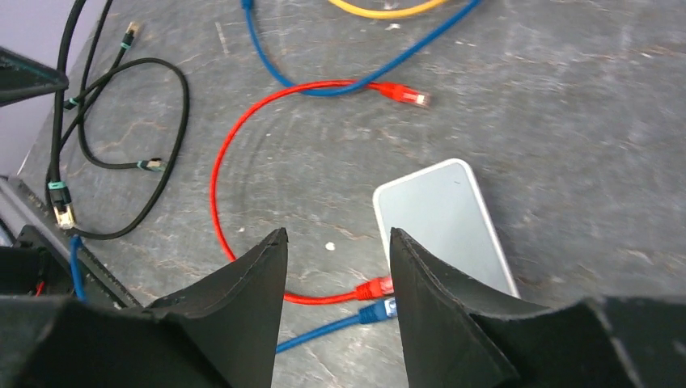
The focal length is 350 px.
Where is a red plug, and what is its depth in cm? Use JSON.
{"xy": [394, 90], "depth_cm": 28.2}
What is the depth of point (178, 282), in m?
0.354
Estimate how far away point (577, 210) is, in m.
0.212
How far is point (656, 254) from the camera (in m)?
0.189
